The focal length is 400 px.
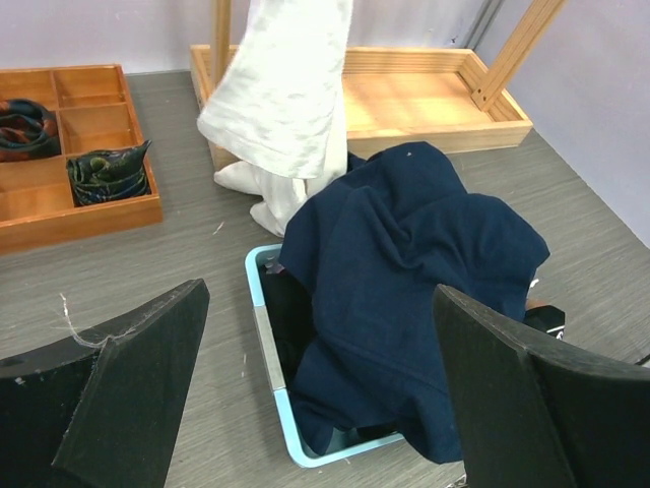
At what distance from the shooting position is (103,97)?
23.00 inches

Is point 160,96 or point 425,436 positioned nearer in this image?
point 425,436

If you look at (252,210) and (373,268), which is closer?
(373,268)

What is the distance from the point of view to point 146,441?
3.93 inches

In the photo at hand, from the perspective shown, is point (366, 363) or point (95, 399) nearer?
point (95, 399)

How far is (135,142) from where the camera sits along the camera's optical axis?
525 millimetres

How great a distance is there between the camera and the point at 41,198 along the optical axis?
0.473 m

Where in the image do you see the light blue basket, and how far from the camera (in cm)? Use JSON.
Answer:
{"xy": [266, 347], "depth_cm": 35.3}

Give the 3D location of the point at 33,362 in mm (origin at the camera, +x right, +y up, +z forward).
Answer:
(-53, -21, 72)

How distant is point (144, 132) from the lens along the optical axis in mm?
573

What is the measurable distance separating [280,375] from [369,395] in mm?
81

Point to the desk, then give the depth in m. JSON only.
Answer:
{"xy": [184, 255], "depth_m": 0.479}

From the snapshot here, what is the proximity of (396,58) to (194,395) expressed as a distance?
0.691 metres

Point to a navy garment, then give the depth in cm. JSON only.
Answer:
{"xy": [406, 255], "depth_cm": 32.9}

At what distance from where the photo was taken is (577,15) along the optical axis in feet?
2.429

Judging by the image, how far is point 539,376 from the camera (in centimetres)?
7.7

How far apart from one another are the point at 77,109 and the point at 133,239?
194 mm

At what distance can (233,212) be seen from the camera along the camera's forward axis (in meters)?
0.529

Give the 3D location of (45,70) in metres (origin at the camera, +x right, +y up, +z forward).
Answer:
(-0.380, 0.237, 0.533)

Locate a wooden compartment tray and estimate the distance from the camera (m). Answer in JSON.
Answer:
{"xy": [92, 218], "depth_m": 0.442}

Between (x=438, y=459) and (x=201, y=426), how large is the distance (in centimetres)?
22.9
